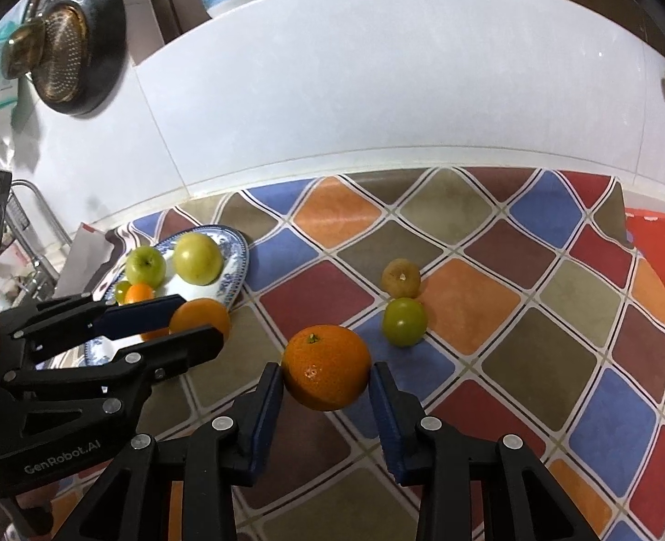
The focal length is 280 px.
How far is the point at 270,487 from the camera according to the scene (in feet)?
0.39

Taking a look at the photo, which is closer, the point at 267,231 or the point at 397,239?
the point at 397,239

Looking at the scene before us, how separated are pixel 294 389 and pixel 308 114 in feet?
0.82

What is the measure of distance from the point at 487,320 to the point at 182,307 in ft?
0.62

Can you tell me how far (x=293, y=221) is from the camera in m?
0.29

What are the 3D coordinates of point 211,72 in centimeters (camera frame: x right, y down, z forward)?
(-12.2, -21.0, 22.4)

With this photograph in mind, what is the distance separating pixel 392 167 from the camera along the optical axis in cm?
25.3

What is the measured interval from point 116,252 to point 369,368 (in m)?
0.47

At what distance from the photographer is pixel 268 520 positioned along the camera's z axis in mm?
102

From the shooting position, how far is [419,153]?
257 millimetres

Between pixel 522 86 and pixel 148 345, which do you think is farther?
pixel 522 86

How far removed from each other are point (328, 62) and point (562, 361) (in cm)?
30.0

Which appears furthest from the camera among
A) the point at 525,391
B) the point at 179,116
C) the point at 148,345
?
the point at 179,116

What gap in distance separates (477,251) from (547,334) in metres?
0.09

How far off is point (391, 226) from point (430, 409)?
174 millimetres

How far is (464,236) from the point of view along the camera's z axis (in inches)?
9.21

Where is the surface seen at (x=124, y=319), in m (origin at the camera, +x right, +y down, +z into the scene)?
(-0.113, 0.024, 0.123)

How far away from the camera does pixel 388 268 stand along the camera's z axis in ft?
0.64

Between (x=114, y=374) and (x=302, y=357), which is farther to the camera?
(x=302, y=357)

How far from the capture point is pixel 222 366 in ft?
0.60

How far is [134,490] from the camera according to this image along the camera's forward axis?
0.128 feet

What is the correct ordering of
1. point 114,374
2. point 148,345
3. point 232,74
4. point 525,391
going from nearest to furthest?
point 114,374, point 148,345, point 525,391, point 232,74

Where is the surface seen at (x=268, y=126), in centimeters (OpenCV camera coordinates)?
(-6.5, -15.2, 26.7)
